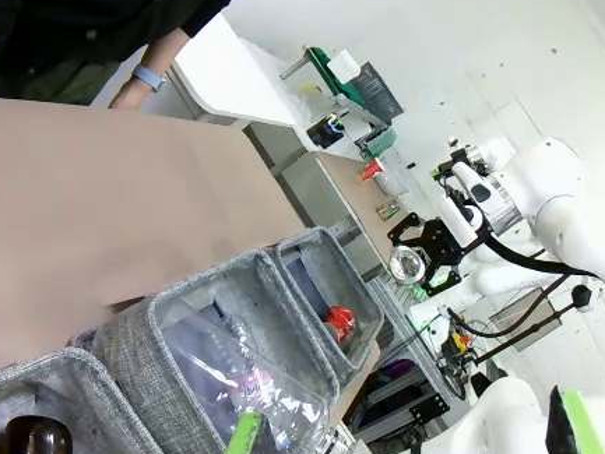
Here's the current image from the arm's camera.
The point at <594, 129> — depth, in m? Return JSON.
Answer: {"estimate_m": 2.845}
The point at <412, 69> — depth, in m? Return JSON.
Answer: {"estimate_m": 3.276}
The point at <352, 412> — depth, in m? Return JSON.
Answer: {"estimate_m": 2.235}
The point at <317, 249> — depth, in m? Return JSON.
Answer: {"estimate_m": 0.985}
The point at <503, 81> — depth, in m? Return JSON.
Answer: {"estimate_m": 3.061}
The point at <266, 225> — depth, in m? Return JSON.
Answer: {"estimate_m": 0.956}
